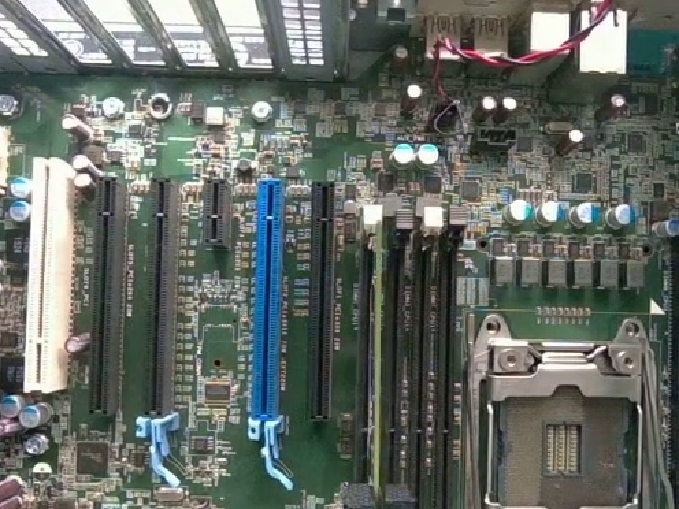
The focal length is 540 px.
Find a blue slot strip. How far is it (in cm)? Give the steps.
Position in the image: (266, 420)
Edges: (262, 179), (270, 475)
Size in pixels = √((270 − 262)² + (475 − 179)²) = 296 px
Physical size ≈ 10.8 cm
Depth = focal length × physical size / size in pixels = 540 × 10.8 / 296 = 19.7 cm
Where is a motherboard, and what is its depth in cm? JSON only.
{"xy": [278, 294], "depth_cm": 20.6}
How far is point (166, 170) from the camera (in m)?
0.211
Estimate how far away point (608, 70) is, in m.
0.187
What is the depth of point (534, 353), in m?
0.208
